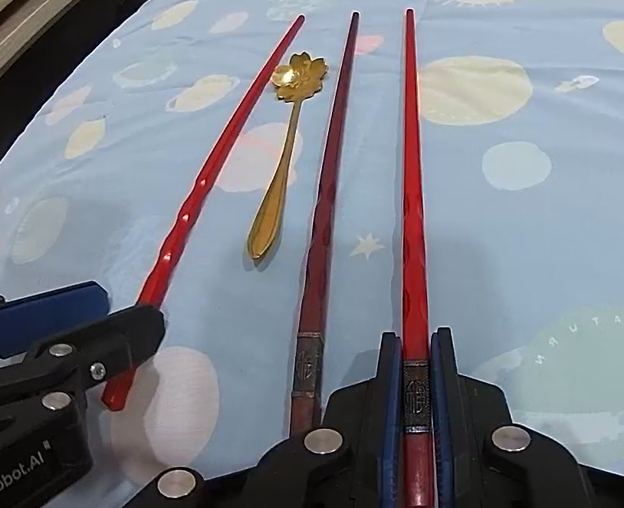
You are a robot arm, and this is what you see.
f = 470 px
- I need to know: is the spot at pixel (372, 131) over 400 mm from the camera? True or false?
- false
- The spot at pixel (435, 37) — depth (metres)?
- 0.218 m
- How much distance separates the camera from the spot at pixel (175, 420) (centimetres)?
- 14.5 cm
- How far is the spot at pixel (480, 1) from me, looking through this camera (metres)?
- 0.228 m
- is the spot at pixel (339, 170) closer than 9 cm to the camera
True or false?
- false
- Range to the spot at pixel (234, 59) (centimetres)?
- 27.1 cm
